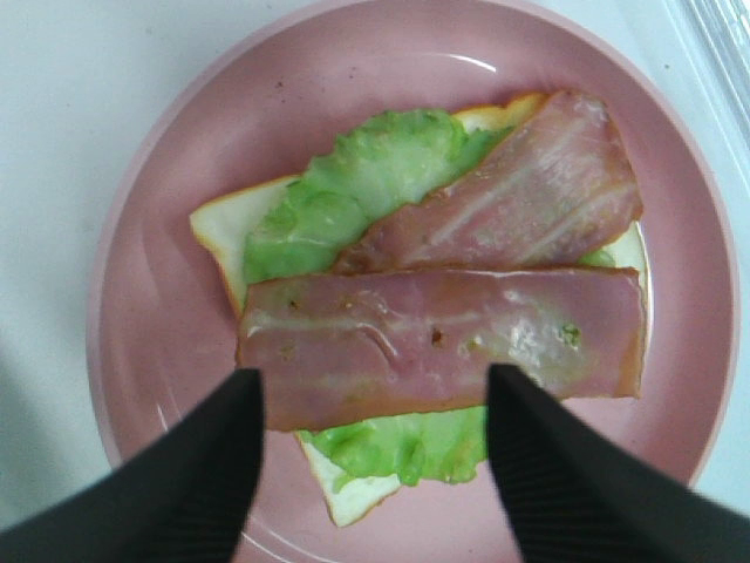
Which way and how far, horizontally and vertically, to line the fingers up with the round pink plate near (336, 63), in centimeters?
1.0 left; 6.4 up
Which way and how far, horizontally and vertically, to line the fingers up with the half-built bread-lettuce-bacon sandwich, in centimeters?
2.1 right; 1.3 up
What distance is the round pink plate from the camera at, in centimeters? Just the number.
18.7
